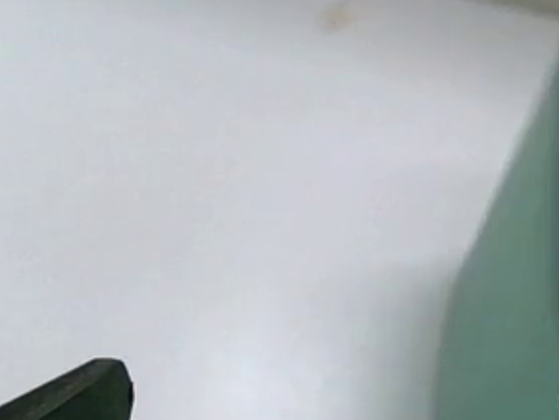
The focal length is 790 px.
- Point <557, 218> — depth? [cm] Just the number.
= 25
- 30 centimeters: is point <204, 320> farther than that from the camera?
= Yep
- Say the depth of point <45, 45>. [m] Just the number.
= 0.57
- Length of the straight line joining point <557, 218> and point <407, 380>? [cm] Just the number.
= 24
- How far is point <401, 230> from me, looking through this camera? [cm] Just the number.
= 51
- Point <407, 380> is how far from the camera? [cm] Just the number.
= 46
